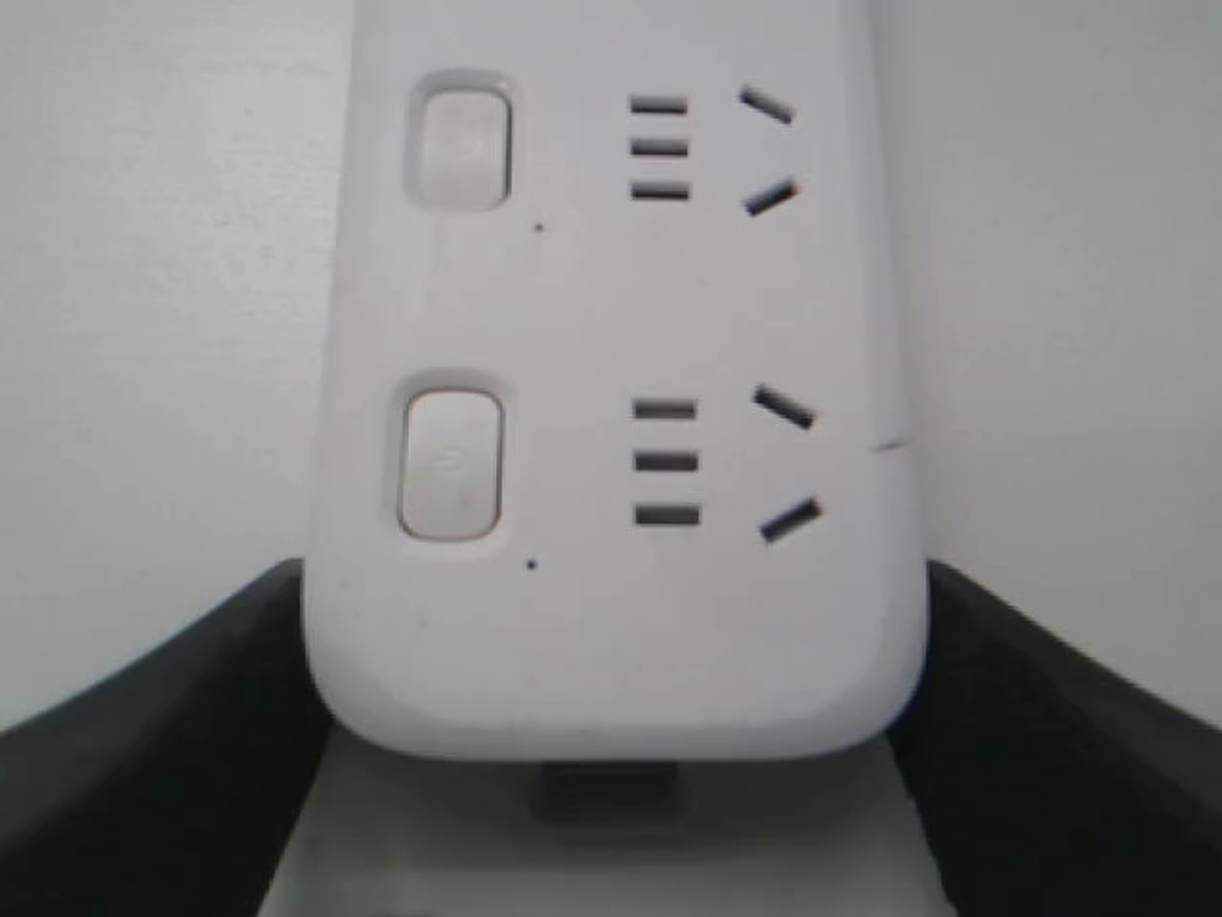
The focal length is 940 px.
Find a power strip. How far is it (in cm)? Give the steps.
Pixel: (617, 507)
Endpoints: (327, 380), (898, 380)
Apparent span = 898 - 327 = 571 px
Physical span: about 6.9 cm
Distance from the camera = focal length * physical span / apparent span = 940 * 6.9 / 571 = 11.4 cm
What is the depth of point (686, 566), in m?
0.104
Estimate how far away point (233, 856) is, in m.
0.056
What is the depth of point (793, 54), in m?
0.129
